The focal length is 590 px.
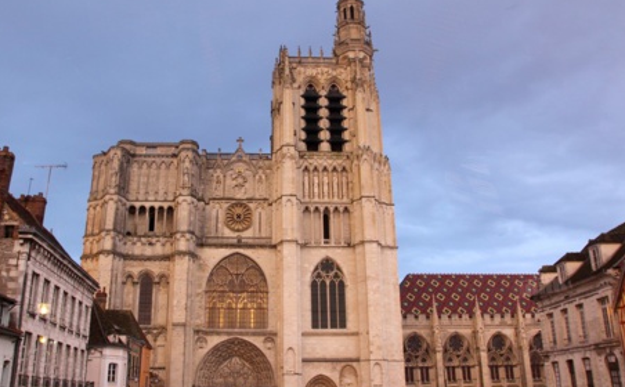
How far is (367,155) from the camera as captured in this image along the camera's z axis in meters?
43.1

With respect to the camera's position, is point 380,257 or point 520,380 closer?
point 380,257

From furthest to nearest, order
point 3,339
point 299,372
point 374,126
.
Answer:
point 374,126
point 299,372
point 3,339

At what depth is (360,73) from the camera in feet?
153

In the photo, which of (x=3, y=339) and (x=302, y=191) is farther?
(x=302, y=191)

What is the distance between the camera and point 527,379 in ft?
159

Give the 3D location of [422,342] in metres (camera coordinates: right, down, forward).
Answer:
(8.91, 12.12, 49.16)

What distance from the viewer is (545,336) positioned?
27.7 metres

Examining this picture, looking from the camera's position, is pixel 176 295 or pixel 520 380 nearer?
pixel 176 295

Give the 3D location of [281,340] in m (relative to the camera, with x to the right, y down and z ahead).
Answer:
(-2.06, 9.64, 38.87)

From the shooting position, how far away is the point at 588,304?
24397mm

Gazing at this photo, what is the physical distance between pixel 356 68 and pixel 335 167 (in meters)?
8.70

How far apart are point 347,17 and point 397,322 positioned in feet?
83.4

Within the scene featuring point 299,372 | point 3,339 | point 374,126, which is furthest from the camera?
point 374,126

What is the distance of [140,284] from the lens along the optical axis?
39628 millimetres

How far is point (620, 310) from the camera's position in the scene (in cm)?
2225

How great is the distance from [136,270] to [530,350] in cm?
3255

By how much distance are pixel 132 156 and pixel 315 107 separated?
14.7 m

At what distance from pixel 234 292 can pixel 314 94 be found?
1715cm

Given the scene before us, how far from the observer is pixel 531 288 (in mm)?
54909

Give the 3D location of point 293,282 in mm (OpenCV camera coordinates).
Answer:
(-1262, 5933, 39555)

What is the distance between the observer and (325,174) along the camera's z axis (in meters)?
43.9

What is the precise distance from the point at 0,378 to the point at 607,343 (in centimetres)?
2075
